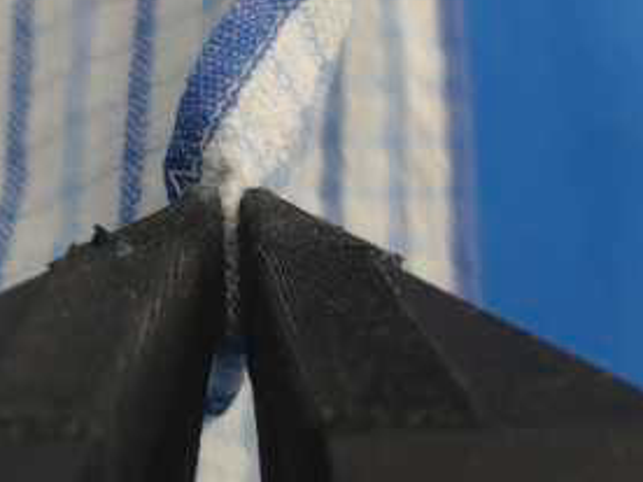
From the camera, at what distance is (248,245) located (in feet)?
0.478

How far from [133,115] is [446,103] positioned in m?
0.068

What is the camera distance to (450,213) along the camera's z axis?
0.995 ft

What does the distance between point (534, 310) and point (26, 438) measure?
0.705 ft

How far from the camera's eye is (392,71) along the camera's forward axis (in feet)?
1.034

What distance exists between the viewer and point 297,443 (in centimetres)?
11.0

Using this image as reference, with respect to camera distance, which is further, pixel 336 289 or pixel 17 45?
pixel 17 45

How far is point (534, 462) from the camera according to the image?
9.1 cm

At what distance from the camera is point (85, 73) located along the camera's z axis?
0.292 metres

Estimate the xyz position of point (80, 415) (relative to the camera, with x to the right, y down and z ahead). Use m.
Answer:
(-0.015, 0.011, 0.095)

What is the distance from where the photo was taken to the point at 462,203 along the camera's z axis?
0.305 m

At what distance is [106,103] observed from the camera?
0.290 metres

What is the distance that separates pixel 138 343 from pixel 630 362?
20.3 cm

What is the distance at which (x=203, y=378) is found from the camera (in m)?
0.149

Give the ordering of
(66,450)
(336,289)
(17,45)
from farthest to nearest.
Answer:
(17,45) → (336,289) → (66,450)

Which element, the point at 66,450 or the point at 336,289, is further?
the point at 336,289

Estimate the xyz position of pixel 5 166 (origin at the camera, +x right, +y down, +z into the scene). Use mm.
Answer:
(-59, -14, 277)

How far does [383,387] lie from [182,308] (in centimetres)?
2.8

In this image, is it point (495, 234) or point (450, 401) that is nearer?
point (450, 401)

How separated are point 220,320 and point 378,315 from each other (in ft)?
0.141

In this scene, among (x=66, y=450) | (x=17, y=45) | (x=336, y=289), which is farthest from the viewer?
(x=17, y=45)

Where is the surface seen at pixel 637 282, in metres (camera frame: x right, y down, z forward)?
(0.064, 0.008, 0.308)

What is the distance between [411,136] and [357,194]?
0.020m
